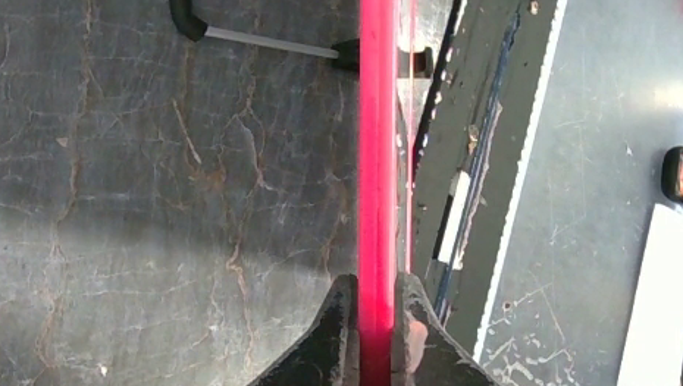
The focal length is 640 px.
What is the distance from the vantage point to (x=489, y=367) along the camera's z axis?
0.51 m

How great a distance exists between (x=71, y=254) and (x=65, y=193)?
27mm

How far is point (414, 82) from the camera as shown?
43.2 centimetres

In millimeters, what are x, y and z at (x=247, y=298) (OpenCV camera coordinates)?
(-51, 58, 349)

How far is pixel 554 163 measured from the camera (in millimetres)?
557

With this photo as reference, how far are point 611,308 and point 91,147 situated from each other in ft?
1.81

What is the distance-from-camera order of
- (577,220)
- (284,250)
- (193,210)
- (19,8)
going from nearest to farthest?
1. (19,8)
2. (193,210)
3. (284,250)
4. (577,220)

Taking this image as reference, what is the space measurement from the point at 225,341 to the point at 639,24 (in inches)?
22.07

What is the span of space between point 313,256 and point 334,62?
11.6 cm

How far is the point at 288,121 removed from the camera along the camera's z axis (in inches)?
14.25

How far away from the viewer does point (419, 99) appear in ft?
1.43

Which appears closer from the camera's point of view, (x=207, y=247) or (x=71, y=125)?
(x=71, y=125)

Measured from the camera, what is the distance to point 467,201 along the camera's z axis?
47.5cm

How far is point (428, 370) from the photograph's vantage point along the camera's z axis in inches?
3.51

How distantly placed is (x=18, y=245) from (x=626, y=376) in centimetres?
63.1

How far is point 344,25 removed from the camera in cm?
38.7

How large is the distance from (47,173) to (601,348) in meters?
0.56

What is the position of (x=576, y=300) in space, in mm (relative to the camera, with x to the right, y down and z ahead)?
(228, 104, 598)

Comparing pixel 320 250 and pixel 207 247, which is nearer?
pixel 207 247

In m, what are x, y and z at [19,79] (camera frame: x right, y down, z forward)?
(-0.132, -0.046, 0.271)

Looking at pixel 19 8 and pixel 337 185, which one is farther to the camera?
pixel 337 185

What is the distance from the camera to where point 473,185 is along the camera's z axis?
0.48 metres

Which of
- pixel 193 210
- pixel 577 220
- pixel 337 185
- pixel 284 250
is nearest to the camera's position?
pixel 193 210
